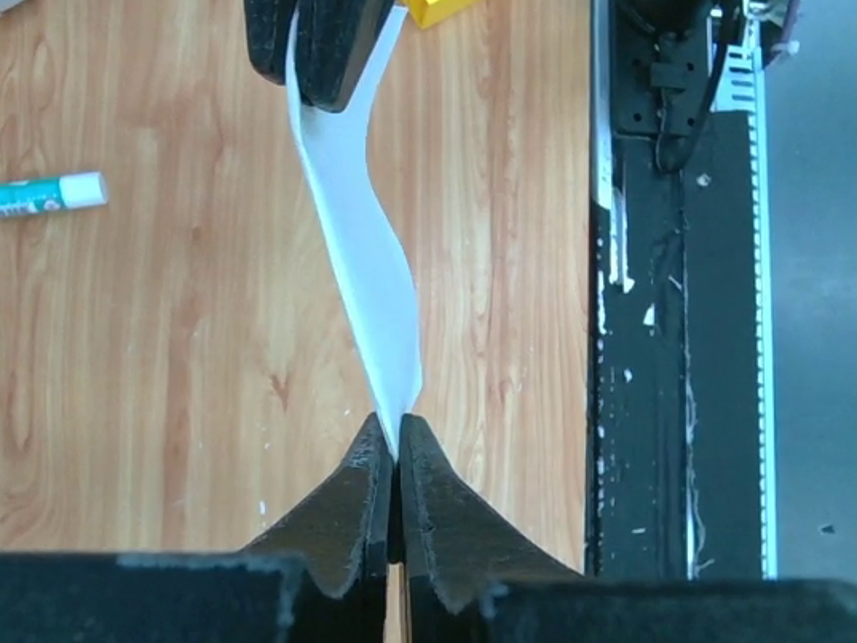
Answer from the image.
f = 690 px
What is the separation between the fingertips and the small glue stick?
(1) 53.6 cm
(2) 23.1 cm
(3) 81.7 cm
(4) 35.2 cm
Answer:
4
